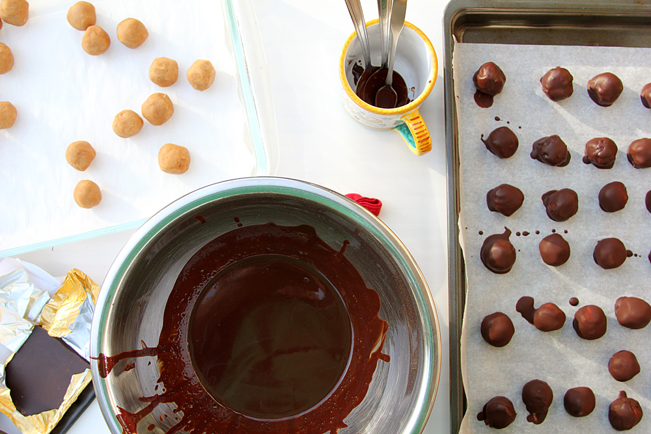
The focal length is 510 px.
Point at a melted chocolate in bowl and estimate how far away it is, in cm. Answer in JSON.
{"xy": [270, 337], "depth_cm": 37.2}
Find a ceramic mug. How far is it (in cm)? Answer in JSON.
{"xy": [412, 74], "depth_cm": 40.6}
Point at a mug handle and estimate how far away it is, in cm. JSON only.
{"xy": [415, 133], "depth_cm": 37.4}
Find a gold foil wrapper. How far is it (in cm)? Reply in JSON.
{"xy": [68, 303], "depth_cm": 40.5}
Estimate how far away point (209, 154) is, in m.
0.42
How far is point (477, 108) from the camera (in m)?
0.42
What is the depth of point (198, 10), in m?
0.42
